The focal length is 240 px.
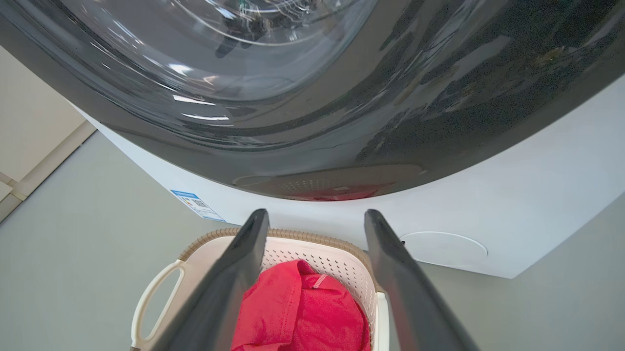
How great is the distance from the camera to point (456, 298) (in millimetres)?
350

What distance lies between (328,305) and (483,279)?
0.240 m

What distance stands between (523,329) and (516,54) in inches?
14.30

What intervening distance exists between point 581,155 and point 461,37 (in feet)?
0.543

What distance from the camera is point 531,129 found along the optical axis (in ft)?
0.464

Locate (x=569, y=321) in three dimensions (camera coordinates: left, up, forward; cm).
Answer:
(-33.6, -16.8, 29.3)

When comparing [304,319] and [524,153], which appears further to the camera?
[304,319]

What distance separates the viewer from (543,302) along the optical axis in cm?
31.6

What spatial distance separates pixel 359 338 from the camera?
299 mm

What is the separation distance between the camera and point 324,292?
328 mm

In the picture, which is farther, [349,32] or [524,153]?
[524,153]

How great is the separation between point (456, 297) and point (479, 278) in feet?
0.155

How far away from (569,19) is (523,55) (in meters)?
0.021

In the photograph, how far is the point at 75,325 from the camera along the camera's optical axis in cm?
44.4

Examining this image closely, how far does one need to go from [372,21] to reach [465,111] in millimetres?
75

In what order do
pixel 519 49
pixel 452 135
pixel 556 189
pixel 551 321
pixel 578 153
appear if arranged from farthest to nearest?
pixel 551 321, pixel 556 189, pixel 578 153, pixel 452 135, pixel 519 49

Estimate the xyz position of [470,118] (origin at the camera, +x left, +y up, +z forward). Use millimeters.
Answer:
(-96, 46, 144)

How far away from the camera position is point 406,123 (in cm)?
16.1

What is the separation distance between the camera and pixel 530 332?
30.1cm

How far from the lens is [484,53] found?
119mm

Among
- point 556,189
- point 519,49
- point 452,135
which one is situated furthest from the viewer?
point 556,189

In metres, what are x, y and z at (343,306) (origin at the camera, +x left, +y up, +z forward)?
(-0.042, -0.149, 0.315)
